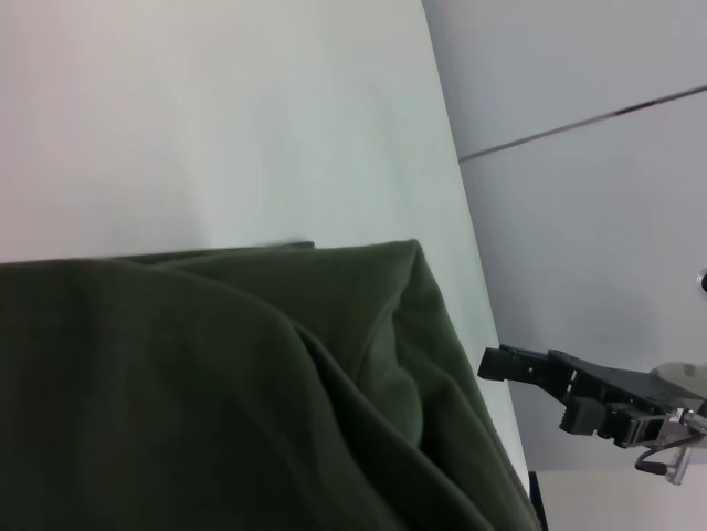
lens-to-point at x=34, y=96 distance - 29.7 centimetres
Euclidean the point at x=434, y=205–the point at x=685, y=85 - 27.2 centimetres
which farther the point at x=436, y=146 or the point at x=203, y=242 - the point at x=436, y=146
camera-to-point at x=241, y=43 distance - 43.9 centimetres
the point at x=436, y=146 / the point at x=34, y=96 distance - 48.3 centimetres
